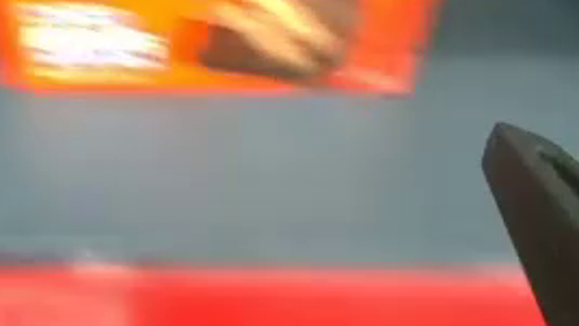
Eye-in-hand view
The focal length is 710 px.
**Question:** Say how far the spot at pixel (264, 303) is from the spot at pixel (132, 288). Use centimetres.
**Answer:** They're about 4.8 centimeters apart.

**Question:** Please tell me the depth of the spot at pixel (141, 199) as seen from the camera. Use centimetres.
**Answer:** 27.5 centimeters.

**Question:** Give me the depth of the spot at pixel (89, 324). Use centimetres.
**Answer:** 25.5 centimeters.

**Question:** Quick one: depth of the spot at pixel (258, 42) (centimetres)?
**Answer:** The spot at pixel (258, 42) sits about 31.2 centimeters away.

**Question:** distance from camera to the spot at pixel (68, 245) (centimetres)?
**Answer:** Somewhere near 25.4 centimeters.

**Question:** Can you tell how far the spot at pixel (264, 303) is from the camera (centimetres)?
**Answer:** Estimated at 26.1 centimeters.

